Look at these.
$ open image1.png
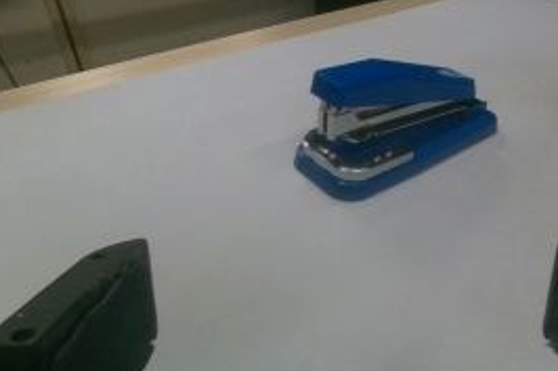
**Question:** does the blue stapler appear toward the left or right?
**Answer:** right

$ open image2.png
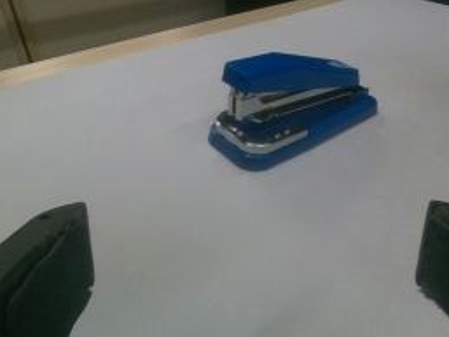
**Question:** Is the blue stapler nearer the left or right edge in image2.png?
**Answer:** right

